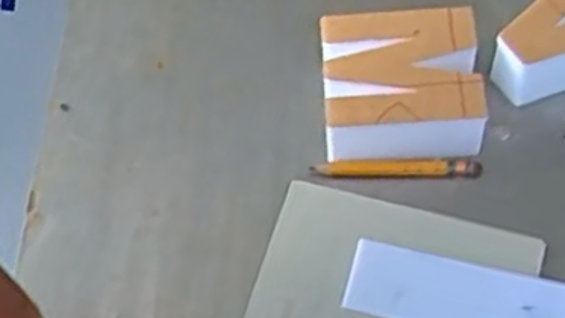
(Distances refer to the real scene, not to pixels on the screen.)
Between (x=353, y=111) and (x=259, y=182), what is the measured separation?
0.231ft

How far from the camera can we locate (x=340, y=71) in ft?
1.624

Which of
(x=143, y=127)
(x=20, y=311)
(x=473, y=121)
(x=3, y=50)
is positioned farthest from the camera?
(x=3, y=50)

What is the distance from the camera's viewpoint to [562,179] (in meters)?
0.500

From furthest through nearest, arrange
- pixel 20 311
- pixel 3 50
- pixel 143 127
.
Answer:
pixel 3 50, pixel 143 127, pixel 20 311

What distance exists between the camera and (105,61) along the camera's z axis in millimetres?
560

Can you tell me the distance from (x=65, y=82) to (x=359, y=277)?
8.38 inches

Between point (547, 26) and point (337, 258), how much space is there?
17.0cm

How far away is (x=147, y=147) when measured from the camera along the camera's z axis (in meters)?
0.532

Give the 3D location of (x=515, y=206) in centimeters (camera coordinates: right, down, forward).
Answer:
(12.4, 2.5, 49.2)

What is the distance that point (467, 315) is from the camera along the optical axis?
1.514ft

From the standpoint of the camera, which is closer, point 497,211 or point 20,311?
point 20,311

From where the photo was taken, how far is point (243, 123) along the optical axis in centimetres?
53.5

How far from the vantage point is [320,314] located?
0.473m

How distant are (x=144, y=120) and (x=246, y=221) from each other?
0.088 m

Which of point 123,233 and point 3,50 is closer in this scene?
point 123,233

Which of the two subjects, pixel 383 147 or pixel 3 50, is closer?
pixel 383 147

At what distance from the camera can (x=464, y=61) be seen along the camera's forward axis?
19.54 inches

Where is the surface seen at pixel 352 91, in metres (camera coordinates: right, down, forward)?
(0.037, -0.035, 0.488)

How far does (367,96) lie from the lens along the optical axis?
484 millimetres

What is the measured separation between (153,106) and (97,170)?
0.163 ft

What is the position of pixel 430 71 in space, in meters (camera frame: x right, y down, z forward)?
(0.078, -0.046, 0.490)

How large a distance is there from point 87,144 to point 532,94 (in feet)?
0.827
